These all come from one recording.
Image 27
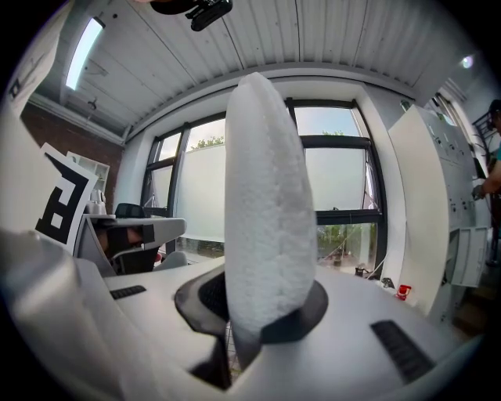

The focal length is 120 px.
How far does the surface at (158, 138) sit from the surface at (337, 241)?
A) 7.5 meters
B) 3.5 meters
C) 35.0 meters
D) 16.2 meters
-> B
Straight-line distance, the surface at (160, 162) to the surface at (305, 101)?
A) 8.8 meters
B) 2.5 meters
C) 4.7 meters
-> B
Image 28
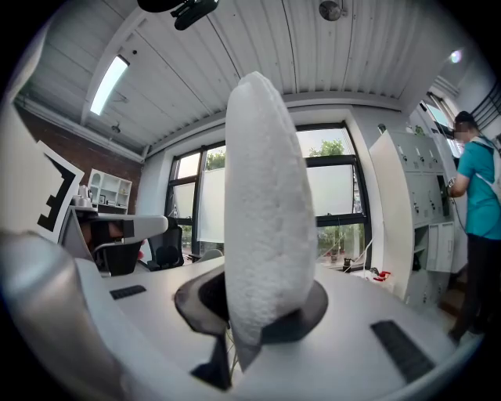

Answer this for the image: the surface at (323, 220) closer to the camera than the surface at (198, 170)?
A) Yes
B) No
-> A
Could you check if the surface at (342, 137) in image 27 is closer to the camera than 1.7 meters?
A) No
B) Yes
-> B
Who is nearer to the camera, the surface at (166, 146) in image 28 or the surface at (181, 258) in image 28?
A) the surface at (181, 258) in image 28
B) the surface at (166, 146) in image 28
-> A
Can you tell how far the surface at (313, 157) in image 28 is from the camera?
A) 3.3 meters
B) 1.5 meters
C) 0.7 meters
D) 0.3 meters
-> B
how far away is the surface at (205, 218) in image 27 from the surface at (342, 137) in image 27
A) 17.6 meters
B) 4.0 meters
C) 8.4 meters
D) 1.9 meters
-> D
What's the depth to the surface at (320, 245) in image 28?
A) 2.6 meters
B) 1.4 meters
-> B
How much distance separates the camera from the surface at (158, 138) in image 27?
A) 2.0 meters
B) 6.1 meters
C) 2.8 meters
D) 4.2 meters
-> A
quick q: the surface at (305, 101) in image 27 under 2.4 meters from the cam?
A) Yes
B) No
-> A
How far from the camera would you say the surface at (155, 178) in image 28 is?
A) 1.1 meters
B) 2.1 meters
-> B
